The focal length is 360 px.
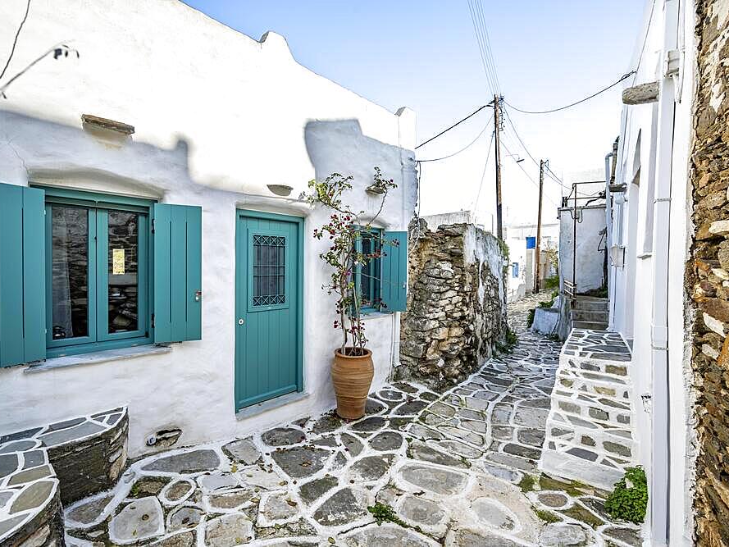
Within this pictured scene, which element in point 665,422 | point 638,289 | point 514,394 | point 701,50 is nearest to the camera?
point 701,50

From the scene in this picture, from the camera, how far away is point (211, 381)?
357cm

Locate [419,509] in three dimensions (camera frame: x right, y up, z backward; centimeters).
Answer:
(42, -182, -276)

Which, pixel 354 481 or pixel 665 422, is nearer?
pixel 665 422

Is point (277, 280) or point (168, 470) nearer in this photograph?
point (168, 470)

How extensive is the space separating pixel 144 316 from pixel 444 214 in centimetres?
1207

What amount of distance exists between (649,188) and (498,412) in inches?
120

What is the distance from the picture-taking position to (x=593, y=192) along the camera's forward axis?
43.3ft

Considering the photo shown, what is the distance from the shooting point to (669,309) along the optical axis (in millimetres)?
2198

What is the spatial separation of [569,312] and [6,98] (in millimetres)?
8963

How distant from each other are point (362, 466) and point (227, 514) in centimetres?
122

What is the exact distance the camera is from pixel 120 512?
2521 millimetres

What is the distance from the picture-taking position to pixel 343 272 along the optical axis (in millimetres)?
4343

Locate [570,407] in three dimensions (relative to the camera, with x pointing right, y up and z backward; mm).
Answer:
(2293, -1497, -4011)

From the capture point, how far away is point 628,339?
17.2ft

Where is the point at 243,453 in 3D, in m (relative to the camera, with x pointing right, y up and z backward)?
(-1.17, -1.75, -3.43)

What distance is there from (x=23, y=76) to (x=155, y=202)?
119cm

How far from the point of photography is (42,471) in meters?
2.10

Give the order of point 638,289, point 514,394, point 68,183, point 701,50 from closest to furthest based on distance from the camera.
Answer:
1. point 701,50
2. point 68,183
3. point 638,289
4. point 514,394

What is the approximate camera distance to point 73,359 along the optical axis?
284 centimetres

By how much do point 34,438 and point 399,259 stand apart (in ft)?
14.4

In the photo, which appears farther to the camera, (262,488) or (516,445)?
(516,445)

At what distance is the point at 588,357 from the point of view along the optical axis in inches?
184
